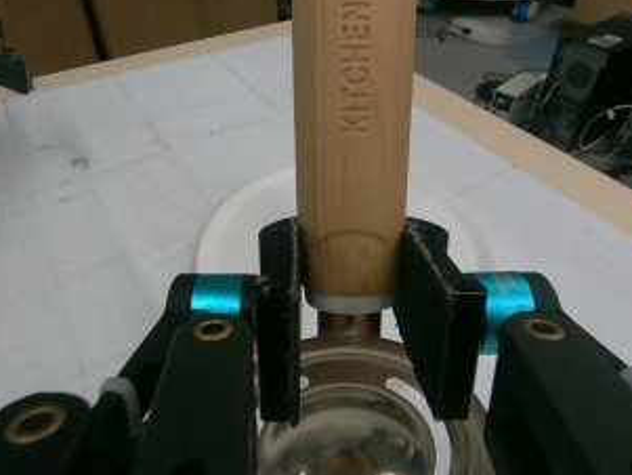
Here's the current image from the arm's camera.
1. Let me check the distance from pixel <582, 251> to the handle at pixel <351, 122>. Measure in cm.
31.3 centimetres
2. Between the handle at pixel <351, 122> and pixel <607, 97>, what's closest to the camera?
the handle at pixel <351, 122>
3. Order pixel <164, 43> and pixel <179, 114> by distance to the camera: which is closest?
pixel <179, 114>
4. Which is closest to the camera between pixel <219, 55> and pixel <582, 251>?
pixel <582, 251>
